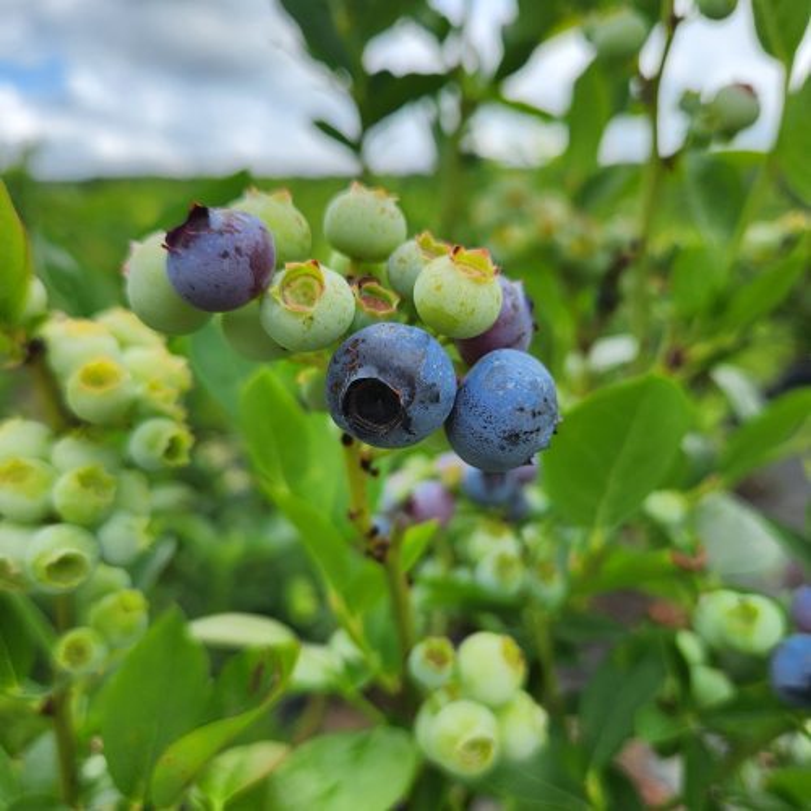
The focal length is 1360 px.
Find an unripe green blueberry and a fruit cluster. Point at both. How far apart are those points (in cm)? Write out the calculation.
Unripe green blueberry: at (158, 291), depth ~ 18.5 cm
Fruit cluster: at (362, 320), depth ~ 18.6 cm
Gap in the image plane ~ 2.8 cm
Depth gap = 18.6 - 18.5 = 0.1 cm
Total distance = sqrt(gap in the image plane**2 + depth gap**2) = sqrt(2.8**2 + 0.1**2) = 2.8 cm
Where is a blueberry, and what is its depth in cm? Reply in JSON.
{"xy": [390, 385], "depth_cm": 17.0}
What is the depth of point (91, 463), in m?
0.219
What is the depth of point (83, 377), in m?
0.215
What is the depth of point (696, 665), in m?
0.259
